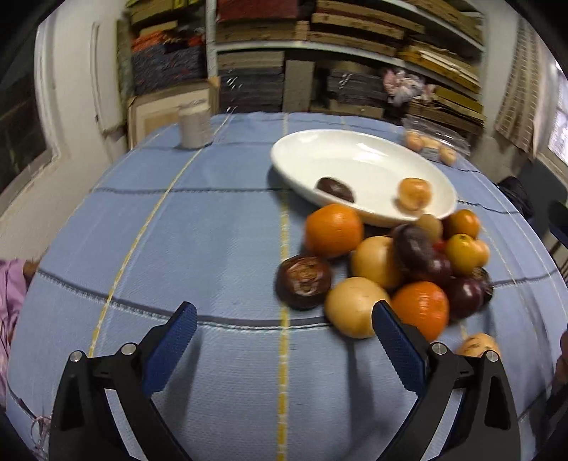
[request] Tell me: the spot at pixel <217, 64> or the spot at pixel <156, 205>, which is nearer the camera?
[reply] The spot at pixel <156, 205>
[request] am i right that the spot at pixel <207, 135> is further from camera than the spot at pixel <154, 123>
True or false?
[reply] False
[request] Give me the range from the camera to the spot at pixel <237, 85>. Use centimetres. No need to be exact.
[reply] 105 cm
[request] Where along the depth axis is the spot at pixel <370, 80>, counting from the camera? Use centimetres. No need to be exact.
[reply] 100 cm
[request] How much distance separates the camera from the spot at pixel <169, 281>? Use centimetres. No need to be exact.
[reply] 17 cm
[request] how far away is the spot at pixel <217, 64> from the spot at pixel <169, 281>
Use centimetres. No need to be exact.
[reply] 137 cm
